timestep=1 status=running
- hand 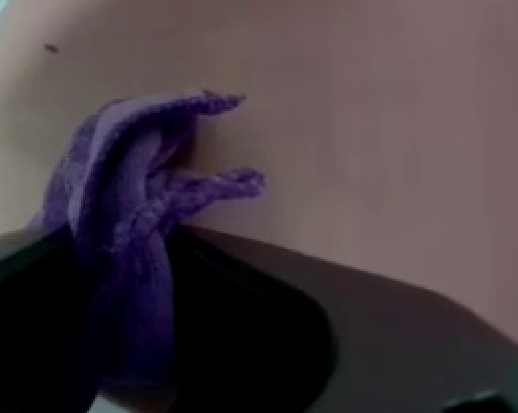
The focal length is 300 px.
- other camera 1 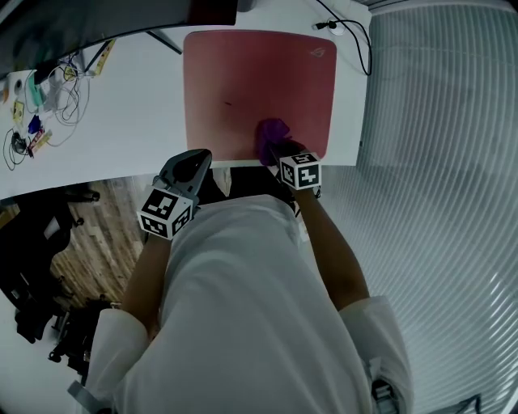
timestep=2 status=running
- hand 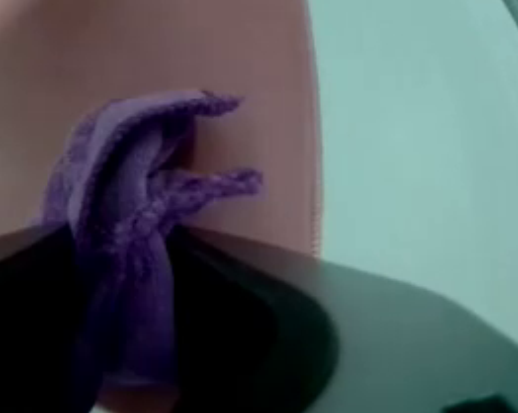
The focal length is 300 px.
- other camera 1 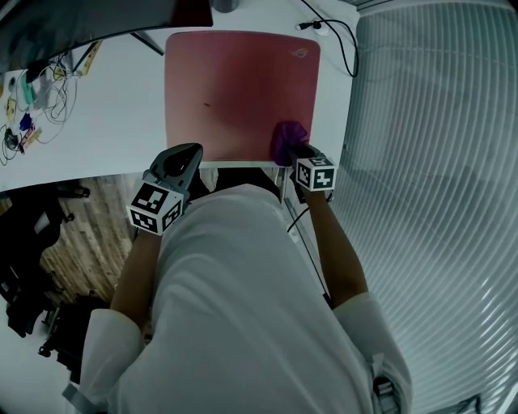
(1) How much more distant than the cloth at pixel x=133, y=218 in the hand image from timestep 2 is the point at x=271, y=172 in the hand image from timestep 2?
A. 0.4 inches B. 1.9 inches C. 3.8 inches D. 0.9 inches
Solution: B
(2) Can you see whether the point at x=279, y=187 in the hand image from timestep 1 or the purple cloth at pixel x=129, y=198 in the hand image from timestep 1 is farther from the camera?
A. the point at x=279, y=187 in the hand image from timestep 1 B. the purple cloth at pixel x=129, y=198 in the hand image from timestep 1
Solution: A
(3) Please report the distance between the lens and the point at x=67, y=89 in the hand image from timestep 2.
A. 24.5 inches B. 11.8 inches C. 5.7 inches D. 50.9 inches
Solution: C
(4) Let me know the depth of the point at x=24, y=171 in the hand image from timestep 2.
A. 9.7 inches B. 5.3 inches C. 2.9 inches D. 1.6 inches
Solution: B
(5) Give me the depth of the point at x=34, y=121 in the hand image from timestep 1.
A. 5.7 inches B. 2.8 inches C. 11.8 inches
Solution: A
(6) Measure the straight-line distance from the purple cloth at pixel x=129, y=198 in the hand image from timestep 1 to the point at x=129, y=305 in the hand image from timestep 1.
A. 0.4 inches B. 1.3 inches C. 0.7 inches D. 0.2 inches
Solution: B
